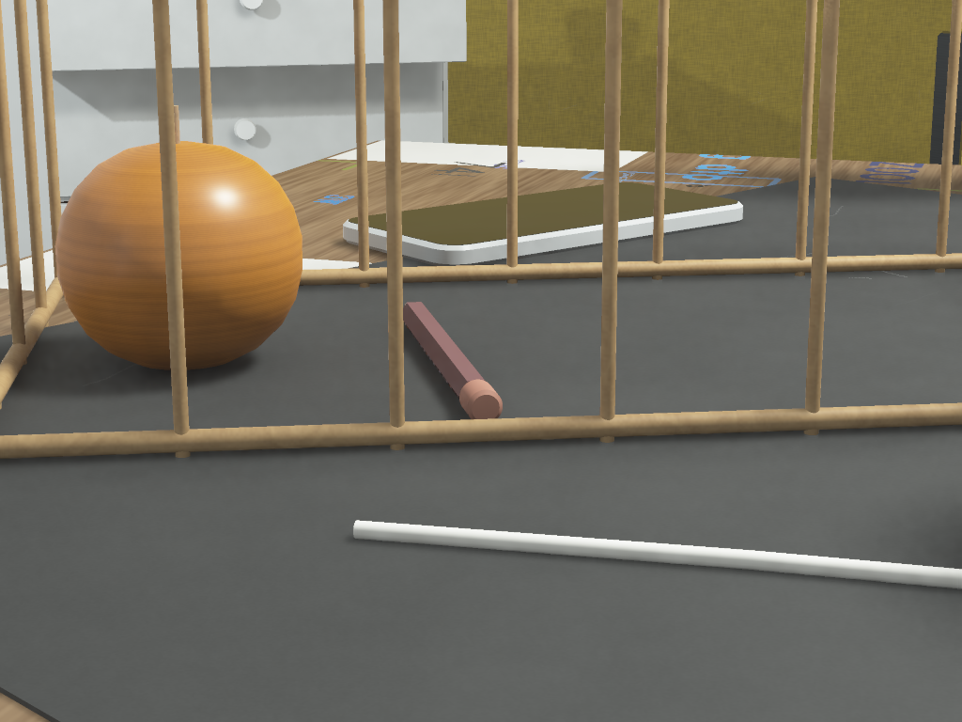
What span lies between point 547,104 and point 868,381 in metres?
2.971

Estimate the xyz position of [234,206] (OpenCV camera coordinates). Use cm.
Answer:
(-6.5, -4.1, 45.1)

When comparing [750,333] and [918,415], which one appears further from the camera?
[750,333]

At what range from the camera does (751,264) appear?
59.3 cm

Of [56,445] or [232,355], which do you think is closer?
[56,445]

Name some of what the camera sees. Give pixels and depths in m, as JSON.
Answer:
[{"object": "pencil", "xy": [452, 364], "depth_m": 0.452}]

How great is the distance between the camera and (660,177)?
0.583 metres

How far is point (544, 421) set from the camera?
409mm

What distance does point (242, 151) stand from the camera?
7.201 feet

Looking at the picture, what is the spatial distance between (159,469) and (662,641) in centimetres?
14.2

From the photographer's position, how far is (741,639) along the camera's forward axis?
301 millimetres

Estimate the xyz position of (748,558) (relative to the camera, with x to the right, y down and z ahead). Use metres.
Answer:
(0.051, 0.038, 0.331)

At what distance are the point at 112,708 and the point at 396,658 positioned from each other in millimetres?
49

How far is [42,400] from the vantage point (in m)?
0.449

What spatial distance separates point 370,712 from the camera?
27.5 cm

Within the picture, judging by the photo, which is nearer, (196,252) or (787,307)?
(196,252)

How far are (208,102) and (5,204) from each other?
0.106 meters

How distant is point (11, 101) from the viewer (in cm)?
100.1
